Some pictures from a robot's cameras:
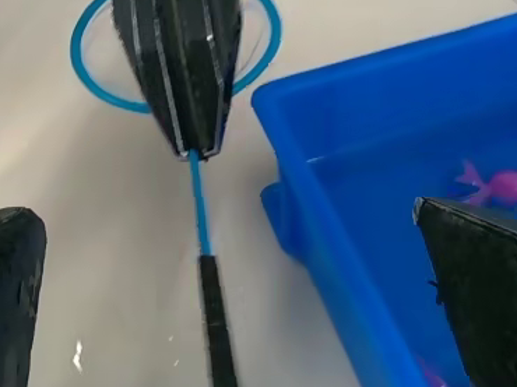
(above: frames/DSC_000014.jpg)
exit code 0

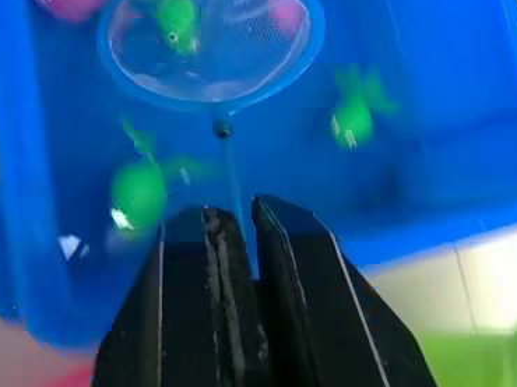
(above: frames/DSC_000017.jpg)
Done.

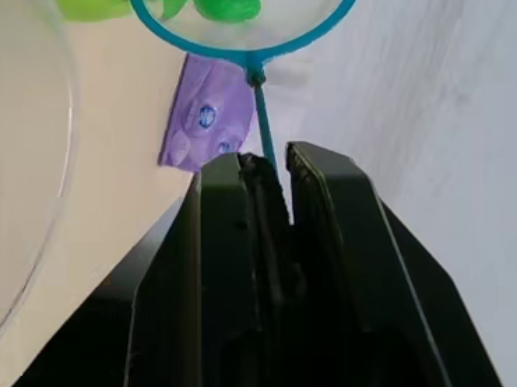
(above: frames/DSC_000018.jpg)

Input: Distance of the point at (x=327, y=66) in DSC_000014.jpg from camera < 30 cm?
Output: yes
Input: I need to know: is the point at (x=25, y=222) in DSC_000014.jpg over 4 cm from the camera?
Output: yes
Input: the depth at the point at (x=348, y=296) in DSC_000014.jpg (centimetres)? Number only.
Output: 19.5
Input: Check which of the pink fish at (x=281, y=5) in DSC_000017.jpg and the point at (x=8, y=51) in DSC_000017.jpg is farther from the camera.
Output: pink fish at (x=281, y=5) in DSC_000017.jpg
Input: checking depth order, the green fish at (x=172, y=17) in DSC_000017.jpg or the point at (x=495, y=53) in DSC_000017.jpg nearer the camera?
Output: green fish at (x=172, y=17) in DSC_000017.jpg
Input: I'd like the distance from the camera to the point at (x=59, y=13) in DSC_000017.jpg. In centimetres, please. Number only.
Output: 18.5
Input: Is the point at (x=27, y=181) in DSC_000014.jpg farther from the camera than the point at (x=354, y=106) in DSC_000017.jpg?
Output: yes
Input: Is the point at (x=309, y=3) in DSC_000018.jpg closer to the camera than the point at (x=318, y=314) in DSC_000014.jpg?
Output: yes
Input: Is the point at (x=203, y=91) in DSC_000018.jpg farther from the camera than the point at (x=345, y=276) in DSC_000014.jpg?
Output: yes
